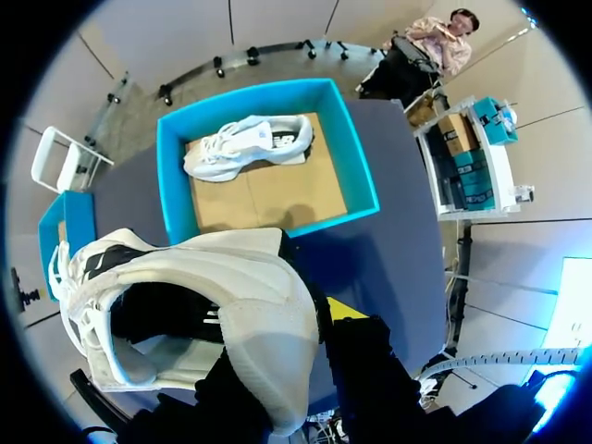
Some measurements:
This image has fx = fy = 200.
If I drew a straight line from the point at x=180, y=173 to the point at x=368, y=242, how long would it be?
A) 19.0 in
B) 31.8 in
A
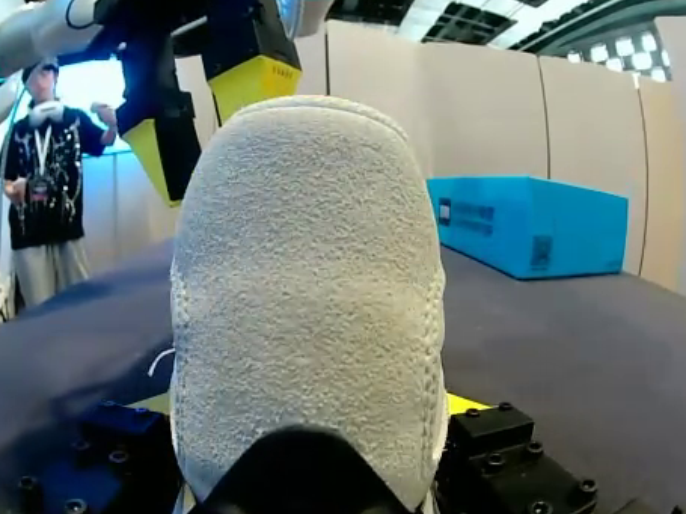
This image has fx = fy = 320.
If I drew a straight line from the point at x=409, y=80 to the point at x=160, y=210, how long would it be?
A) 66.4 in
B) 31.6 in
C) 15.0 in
A
